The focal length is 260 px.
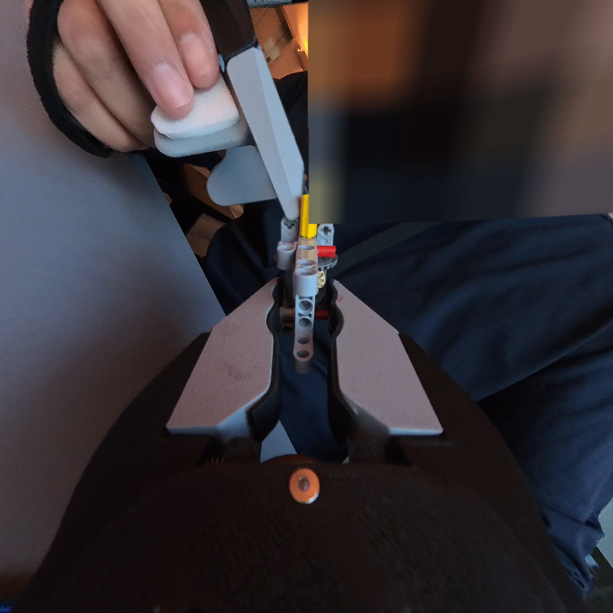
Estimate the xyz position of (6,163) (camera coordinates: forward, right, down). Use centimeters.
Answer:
(13.9, -16.2, -7.7)

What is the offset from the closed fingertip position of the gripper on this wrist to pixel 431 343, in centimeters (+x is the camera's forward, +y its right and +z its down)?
(7.4, 11.0, 4.8)

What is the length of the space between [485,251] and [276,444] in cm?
23.7

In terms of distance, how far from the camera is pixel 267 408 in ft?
0.23

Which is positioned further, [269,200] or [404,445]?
[269,200]

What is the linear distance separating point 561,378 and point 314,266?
22.9cm

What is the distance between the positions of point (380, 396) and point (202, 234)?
175.2 cm

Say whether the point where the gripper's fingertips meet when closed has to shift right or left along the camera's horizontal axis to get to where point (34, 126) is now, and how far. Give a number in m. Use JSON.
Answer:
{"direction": "left", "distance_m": 0.181}

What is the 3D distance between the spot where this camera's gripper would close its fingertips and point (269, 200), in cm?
16.5

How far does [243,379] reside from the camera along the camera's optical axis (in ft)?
0.25

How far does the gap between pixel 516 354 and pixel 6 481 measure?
0.29 m

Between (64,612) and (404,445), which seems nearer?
(64,612)

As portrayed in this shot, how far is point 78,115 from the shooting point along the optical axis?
0.456ft

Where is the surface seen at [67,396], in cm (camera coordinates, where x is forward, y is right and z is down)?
(10.2, -9.5, 3.6)

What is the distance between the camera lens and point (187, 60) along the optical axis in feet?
0.33

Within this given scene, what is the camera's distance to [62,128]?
147 mm

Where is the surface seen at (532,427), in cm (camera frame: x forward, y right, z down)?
(20.1, 17.7, 9.5)

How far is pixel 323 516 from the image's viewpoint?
0.05m

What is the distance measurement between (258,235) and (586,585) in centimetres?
37.4

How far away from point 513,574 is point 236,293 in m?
0.26

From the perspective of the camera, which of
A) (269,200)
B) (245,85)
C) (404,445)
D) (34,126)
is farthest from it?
(269,200)

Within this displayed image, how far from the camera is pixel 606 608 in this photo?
1.95 m

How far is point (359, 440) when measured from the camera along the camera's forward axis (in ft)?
0.23

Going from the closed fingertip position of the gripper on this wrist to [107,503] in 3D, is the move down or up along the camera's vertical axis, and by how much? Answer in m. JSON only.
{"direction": "down", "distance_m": 0.054}

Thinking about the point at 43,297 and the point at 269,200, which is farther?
the point at 269,200

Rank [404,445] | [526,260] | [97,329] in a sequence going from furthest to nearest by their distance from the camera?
[526,260]
[97,329]
[404,445]

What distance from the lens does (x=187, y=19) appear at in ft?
0.32
